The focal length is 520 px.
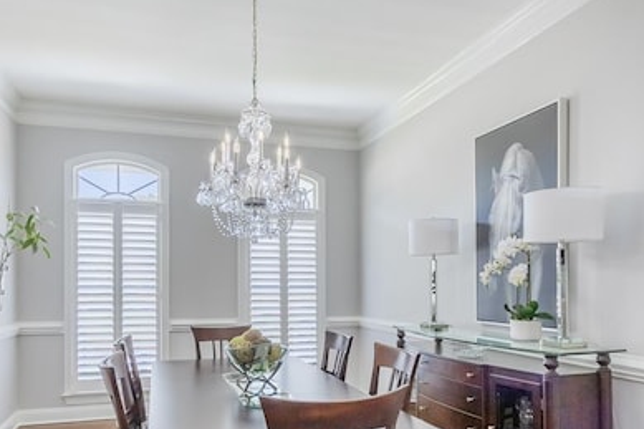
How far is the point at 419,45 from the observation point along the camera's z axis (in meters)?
4.02

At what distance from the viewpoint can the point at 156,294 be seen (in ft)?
17.1

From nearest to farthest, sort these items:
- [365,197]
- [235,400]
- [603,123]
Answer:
[235,400]
[603,123]
[365,197]

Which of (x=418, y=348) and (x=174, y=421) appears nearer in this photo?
(x=174, y=421)

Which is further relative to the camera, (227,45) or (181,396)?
(227,45)

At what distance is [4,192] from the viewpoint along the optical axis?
4.54 m

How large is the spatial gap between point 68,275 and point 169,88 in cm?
207

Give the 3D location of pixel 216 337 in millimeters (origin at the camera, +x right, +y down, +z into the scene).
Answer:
(-821, 947, 3901)

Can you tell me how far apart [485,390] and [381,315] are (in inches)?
99.1

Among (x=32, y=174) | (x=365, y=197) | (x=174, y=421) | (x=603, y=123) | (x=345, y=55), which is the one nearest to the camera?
(x=174, y=421)

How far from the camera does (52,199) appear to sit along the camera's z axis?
504 cm

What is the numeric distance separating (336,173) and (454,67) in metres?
2.12

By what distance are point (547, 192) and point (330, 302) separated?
139 inches

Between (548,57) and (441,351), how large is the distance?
1.99 metres

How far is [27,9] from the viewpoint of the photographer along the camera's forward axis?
132 inches

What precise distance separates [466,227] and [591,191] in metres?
1.42

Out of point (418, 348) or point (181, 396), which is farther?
point (418, 348)

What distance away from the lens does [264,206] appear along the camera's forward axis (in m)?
3.11

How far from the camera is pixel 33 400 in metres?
4.76

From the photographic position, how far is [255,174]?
10.1 ft

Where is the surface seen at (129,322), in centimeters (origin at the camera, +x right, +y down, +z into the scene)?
(-195, 109, 509)

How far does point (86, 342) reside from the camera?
4963 millimetres

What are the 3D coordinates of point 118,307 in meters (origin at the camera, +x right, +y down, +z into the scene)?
(-2.06, 0.94, 5.07)
